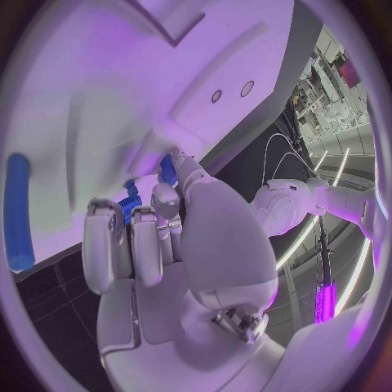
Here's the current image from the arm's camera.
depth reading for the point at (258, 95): 13.1 cm
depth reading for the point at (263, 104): 18.0 cm
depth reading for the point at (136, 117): 6.6 cm
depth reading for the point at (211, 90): 7.8 cm
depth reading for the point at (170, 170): 12.1 cm
